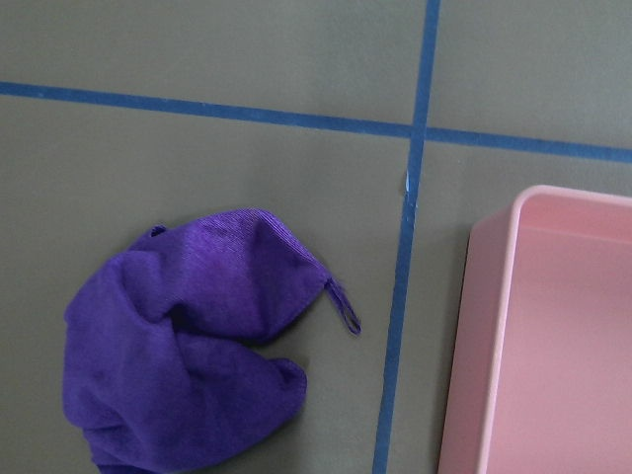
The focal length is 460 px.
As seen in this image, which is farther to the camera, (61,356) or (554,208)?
(61,356)

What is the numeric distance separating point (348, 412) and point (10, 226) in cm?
29.2

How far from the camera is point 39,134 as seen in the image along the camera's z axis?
13.77 inches

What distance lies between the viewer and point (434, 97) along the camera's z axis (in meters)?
0.339

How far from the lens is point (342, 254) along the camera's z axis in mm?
340

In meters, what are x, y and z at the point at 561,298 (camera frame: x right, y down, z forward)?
(0.175, 0.045, 0.328)

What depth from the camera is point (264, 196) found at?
0.343 m

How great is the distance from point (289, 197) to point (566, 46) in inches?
9.18

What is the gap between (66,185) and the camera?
1.142 ft

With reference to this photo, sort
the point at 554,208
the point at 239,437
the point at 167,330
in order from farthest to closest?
the point at 239,437 > the point at 167,330 > the point at 554,208

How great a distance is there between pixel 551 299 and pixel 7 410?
0.415m

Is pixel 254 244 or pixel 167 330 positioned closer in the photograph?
pixel 167 330

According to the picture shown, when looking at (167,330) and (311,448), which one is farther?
(311,448)

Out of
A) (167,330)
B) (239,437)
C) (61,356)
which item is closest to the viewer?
(167,330)

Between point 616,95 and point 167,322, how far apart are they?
0.358 metres

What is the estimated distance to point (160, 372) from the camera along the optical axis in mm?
293

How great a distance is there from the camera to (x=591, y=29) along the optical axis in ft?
1.104

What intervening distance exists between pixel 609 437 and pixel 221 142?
0.355 m

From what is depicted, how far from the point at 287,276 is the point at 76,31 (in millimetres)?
250

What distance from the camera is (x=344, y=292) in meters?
0.339

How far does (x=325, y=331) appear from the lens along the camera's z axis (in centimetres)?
34.0

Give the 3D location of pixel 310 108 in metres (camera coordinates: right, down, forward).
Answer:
(-0.005, -0.096, 0.342)

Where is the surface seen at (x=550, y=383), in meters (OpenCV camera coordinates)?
(0.168, 0.107, 0.328)
